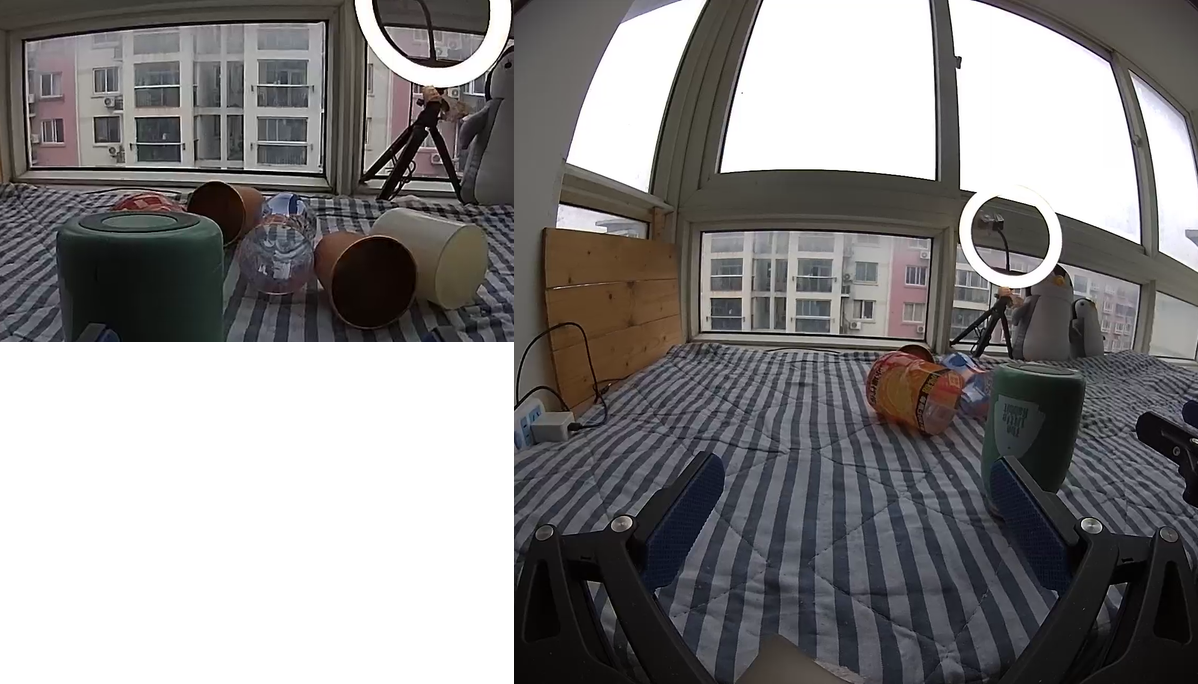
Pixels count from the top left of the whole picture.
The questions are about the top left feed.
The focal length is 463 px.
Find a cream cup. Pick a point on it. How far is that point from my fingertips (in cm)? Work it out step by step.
Where the fingertips would meet: pixel (271, 333), depth ~ 12.9 cm
Cream cup: pixel (434, 257), depth ~ 34.3 cm
Forward = object depth - fingertip depth = 34.3 - 12.9 = 21.4 cm
Right of the fingertips ~ 13.0 cm
Down from the fingertips ~ 0.3 cm
Distance = sqrt(forward**2 + right**2 + down**2) = sqrt(21.4**2 + 13.0**2 + 0.3**2) = 25.0 cm
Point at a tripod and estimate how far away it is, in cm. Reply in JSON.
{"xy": [430, 115], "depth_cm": 67.6}
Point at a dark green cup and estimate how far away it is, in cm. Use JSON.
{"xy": [141, 331], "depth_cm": 17.3}
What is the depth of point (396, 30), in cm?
68.5
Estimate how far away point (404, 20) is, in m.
0.676
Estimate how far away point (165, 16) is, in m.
0.768
